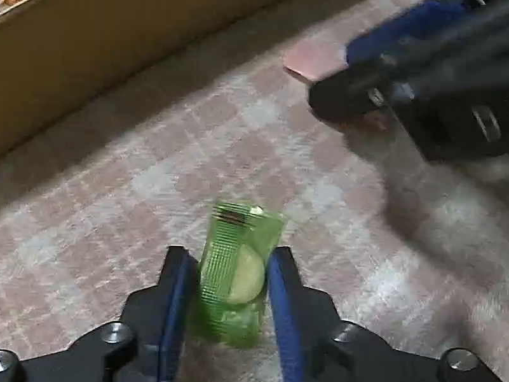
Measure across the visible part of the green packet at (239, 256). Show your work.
Physical size: about 4.6 cm
Edge pixels: (220, 341), (251, 204)
Apparent size = sqrt((251 - 220)^2 + (341 - 204)^2) = 140 px
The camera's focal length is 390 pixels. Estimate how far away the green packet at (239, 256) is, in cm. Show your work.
Distance from the camera = focal length * physical size / apparent size = 390 * 4.6 / 140 = 12.8 cm
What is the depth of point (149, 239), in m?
0.128
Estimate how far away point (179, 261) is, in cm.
10.9
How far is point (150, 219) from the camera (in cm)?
13.1
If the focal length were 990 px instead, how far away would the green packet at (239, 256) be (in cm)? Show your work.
Distance from the camera = focal length * physical size / apparent size = 990 * 4.6 / 140 = 32.5 cm
